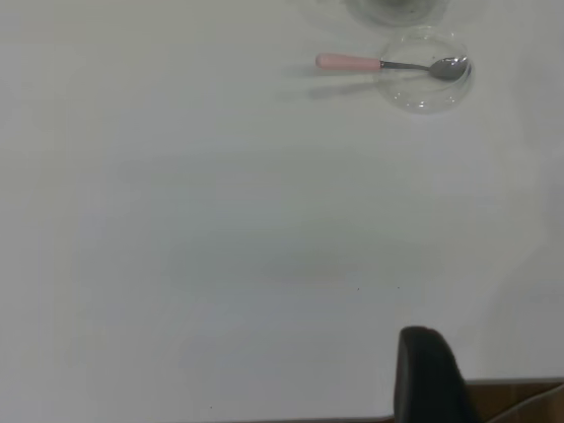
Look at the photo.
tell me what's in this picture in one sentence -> a spoon with a pink handle rests on a small clear round dish on a mostly empty white surface, with part of another clear item at the top edge and a dark gripper part at the bottom.
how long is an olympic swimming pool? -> an olympic swimming pool is 50 metres long.
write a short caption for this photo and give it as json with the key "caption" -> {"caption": "a pink-handled spoon on a clear dish on a white table"}
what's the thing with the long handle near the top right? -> it's a spoon with a pink handle and a metal bowl.
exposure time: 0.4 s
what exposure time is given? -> the exposure time is 0.4 s.
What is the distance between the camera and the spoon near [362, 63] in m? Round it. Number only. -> 0.55
